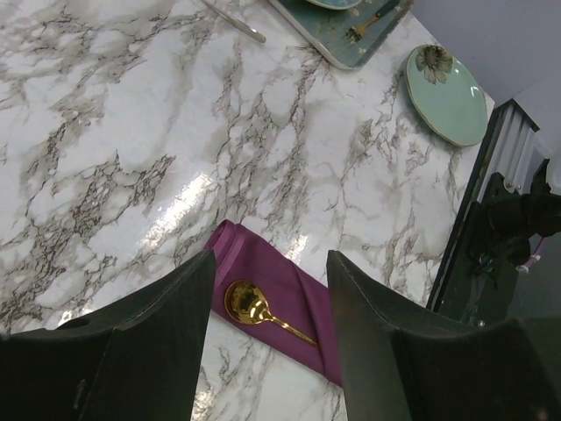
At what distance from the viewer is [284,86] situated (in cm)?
46.7

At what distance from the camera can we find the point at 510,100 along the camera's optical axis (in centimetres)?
72.2

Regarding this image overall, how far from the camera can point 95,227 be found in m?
0.321

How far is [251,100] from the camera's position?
0.437 m

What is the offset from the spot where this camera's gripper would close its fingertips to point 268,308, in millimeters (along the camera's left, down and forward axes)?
(9, 79, 211)

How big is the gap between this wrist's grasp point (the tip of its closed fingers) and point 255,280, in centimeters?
21.6

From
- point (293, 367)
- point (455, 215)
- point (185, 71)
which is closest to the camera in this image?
point (293, 367)

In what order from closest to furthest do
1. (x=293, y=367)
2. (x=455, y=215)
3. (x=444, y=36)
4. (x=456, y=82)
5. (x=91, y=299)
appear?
(x=91, y=299) → (x=293, y=367) → (x=455, y=215) → (x=456, y=82) → (x=444, y=36)

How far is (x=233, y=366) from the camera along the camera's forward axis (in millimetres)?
341

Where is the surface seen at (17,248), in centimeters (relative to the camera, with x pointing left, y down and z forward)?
(22.7, 2.9, 29.0)

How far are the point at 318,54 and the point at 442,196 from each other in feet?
0.963

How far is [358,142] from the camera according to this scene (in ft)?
1.636

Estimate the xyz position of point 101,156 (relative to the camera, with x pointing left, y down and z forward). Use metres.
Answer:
(0.181, -0.058, 0.340)

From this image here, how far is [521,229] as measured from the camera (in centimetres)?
52.5

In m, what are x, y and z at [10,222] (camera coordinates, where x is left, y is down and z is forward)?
(0.235, 0.007, 0.293)

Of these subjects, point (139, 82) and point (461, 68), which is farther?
point (461, 68)

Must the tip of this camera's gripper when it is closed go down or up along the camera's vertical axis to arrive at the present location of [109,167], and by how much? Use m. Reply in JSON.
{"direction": "up", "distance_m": 0.065}

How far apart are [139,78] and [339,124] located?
0.876 feet

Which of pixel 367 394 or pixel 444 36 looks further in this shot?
pixel 444 36

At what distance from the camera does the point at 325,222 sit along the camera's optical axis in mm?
436

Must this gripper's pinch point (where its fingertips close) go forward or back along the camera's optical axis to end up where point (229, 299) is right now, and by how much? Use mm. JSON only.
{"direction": "forward", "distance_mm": 184}

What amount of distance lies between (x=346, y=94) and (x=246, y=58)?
0.160 metres

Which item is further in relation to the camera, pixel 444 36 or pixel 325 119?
pixel 444 36

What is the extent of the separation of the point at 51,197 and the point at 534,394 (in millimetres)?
367

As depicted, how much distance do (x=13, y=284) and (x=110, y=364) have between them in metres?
0.295

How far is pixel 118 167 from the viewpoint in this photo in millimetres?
345

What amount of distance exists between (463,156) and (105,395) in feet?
2.158
